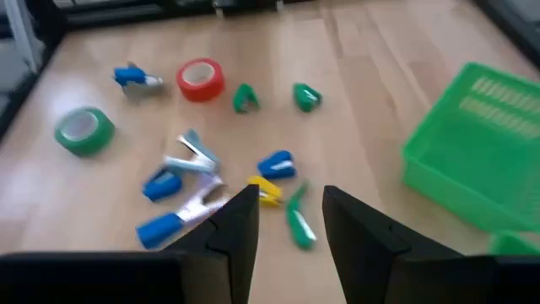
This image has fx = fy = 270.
For the green tape roll, the width is 5.8 cm.
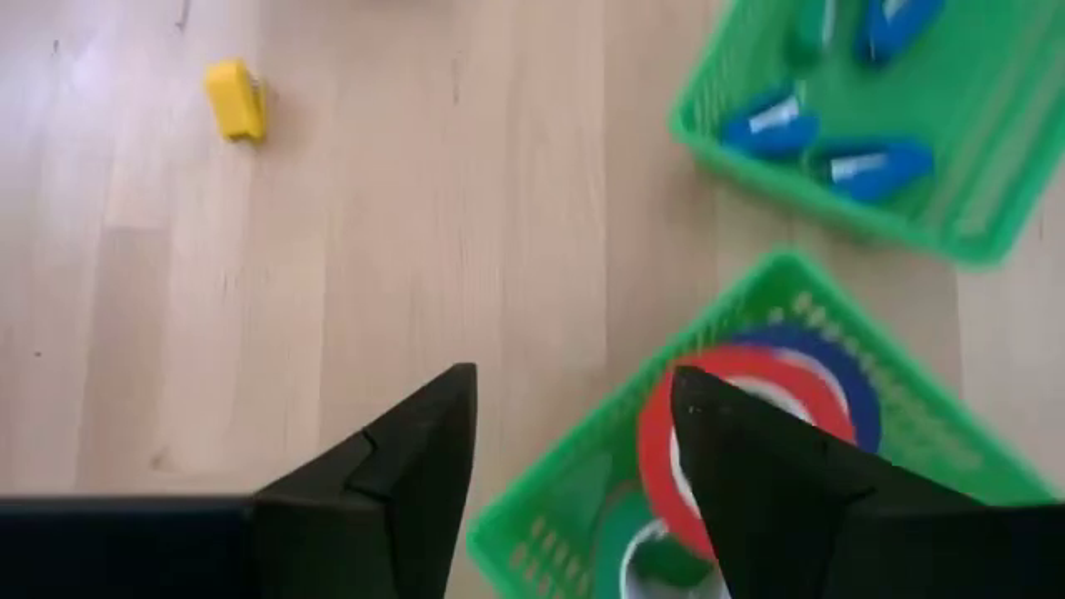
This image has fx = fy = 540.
For the small yellow stapler, the width is 2.5 cm.
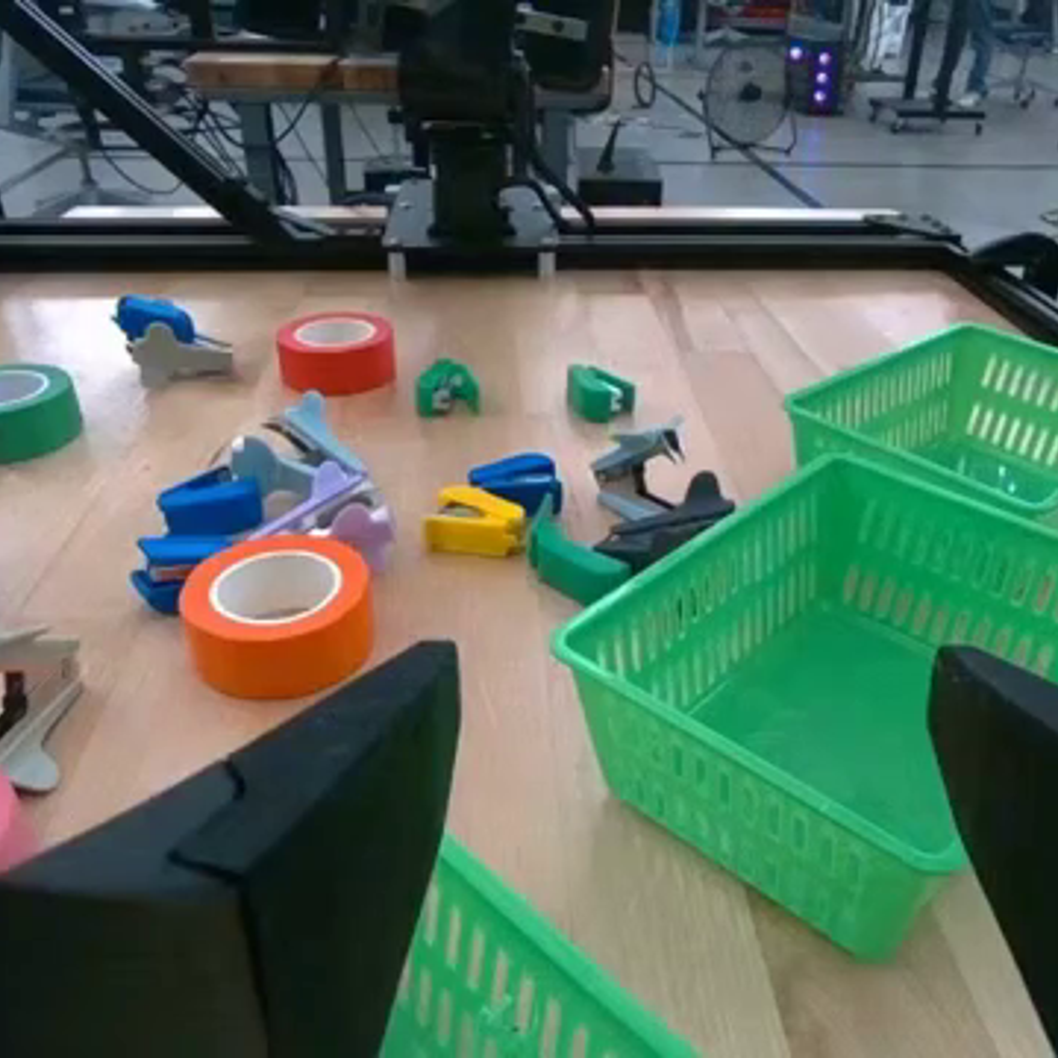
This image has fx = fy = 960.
For the orange tape roll @ (277, 598), the width is 5.8 cm.
